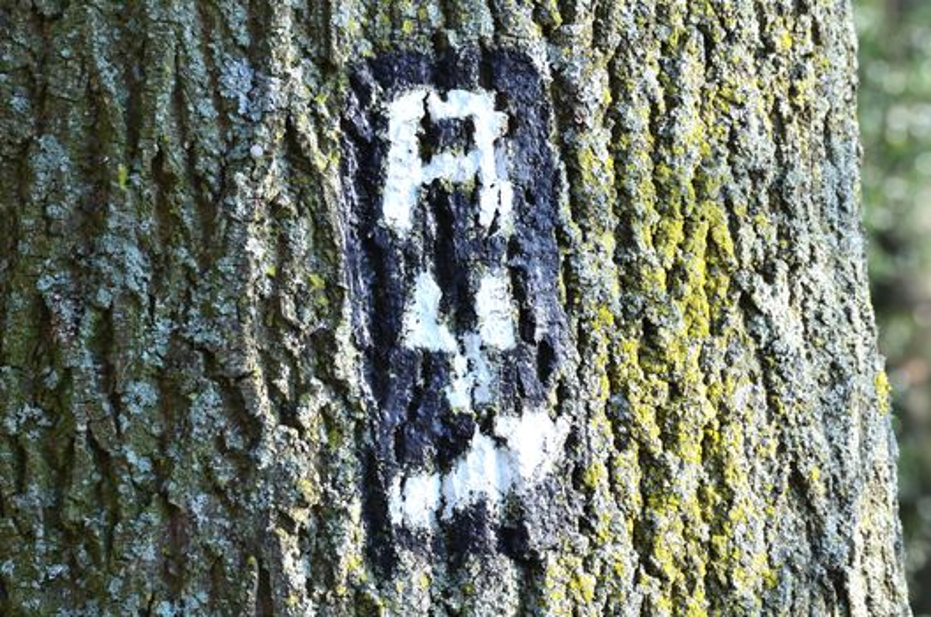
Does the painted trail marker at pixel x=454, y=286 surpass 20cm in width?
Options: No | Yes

No

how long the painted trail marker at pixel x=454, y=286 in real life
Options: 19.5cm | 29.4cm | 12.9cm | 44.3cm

19.5cm

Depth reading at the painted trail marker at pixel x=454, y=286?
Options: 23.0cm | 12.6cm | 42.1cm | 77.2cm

77.2cm

